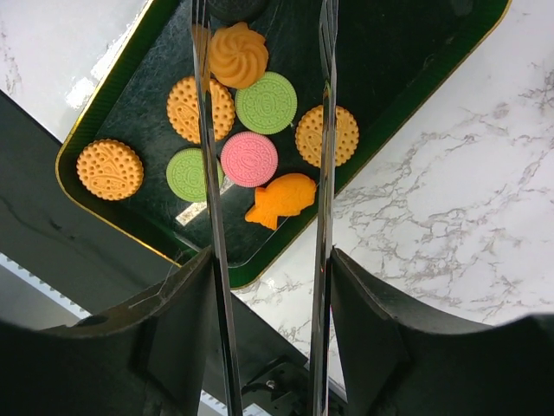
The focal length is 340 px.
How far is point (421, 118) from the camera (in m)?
0.269
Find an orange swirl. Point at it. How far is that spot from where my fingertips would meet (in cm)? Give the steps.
Where the fingertips would meet: pixel (271, 256), depth ≈ 14.9 cm
Orange swirl: pixel (239, 55), depth ≈ 22.1 cm
Ahead = object depth - fingertip depth = 22.1 - 14.9 = 7.2 cm
Right of the fingertips ≈ -2.2 cm
Down from the fingertips ≈ -12.1 cm
Straight-line distance = √(ahead² + right² + down²) = √(7.2² + (-2.2)² + (-12.1)²) = 14.3 cm
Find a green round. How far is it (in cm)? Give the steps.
Pixel: (266, 106)
Opposite edges: (242, 122), (294, 89)
Size in the image = √((294 - 242)² + (122 - 89)²) = 62 px
Physical size ≈ 4.4 cm
Depth = focal length × physical size / size in the image = 340 × 4.4 / 62 = 24.1 cm
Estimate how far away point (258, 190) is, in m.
0.271
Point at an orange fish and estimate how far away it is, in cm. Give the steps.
Pixel: (291, 192)
Opposite edges: (247, 221), (310, 179)
Size in the image = √((310 - 247)² + (221 - 179)²) = 76 px
Physical size ≈ 6.3 cm
Depth = focal length × physical size / size in the image = 340 × 6.3 / 76 = 28.2 cm
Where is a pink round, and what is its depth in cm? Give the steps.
Pixel: (248, 153)
Opposite edges: (249, 132), (249, 186)
Size in the image = 186 - 132 = 54 px
Physical size ≈ 4.3 cm
Depth = focal length × physical size / size in the image = 340 × 4.3 / 54 = 27.1 cm
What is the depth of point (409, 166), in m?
0.285
